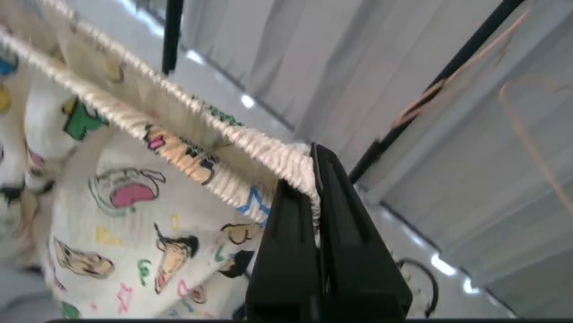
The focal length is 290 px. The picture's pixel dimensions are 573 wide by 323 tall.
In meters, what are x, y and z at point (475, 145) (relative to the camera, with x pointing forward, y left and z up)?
(1.229, -0.821, 0.071)

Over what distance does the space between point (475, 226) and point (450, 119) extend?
0.570m

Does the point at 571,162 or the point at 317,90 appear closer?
the point at 571,162

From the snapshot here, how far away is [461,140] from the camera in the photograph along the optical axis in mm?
1240

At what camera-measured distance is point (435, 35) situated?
115.5 cm

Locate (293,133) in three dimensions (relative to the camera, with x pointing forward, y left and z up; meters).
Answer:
(1.734, -0.056, 0.172)

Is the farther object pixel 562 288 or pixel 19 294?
pixel 562 288

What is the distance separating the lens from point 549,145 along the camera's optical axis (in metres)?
1.093

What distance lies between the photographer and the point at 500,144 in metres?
1.177

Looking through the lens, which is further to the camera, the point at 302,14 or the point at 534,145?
the point at 302,14

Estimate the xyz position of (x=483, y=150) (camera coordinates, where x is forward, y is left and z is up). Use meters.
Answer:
(1.223, -0.848, 0.051)

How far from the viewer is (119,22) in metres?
1.796

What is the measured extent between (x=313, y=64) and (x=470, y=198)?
1005 mm

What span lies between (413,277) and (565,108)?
85.9 centimetres

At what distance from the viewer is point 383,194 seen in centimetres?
147.8

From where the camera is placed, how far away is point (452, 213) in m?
1.422

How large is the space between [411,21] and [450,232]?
1034 millimetres

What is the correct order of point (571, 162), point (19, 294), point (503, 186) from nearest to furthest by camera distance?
point (19, 294)
point (571, 162)
point (503, 186)

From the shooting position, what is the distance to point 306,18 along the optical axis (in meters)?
1.425

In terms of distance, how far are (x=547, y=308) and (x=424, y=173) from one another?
0.863m

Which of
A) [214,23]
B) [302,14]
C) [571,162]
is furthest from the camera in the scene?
[214,23]

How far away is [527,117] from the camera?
3.578 feet

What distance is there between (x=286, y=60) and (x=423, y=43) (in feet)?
2.303
